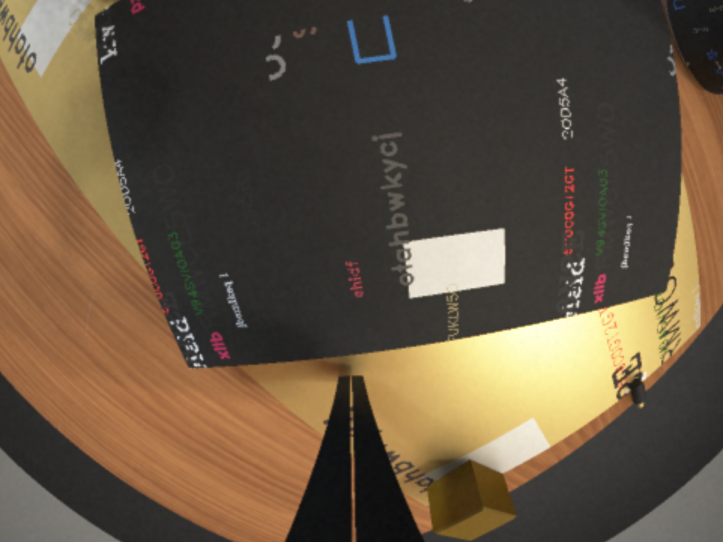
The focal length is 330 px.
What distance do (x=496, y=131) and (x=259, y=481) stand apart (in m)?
0.235

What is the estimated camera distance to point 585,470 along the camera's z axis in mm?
1347

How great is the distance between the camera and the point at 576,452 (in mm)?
1261

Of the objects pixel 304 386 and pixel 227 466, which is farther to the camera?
pixel 227 466

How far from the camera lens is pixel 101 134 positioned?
10.3cm

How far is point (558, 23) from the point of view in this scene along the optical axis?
0.075 metres

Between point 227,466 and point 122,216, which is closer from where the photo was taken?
point 122,216

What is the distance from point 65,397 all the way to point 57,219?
0.147 meters

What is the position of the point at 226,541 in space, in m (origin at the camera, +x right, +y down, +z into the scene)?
(-0.939, 1.922, 1.672)

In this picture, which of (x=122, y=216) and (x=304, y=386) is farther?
(x=304, y=386)

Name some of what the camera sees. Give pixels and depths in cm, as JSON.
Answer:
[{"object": "plug", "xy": [638, 392], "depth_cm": 14.8}, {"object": "book", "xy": [393, 135], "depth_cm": 9.2}, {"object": "block", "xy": [469, 502], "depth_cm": 15.0}]

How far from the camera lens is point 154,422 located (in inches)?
6.57

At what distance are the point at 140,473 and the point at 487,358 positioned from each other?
0.909 ft

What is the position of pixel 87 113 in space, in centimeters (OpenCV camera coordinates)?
(-11.8, -7.0, 9.9)

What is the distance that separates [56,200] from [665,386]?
2.080 metres

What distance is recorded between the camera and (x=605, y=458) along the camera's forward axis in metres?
1.320

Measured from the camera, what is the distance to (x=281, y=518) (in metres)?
0.208

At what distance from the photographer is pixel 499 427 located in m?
0.164
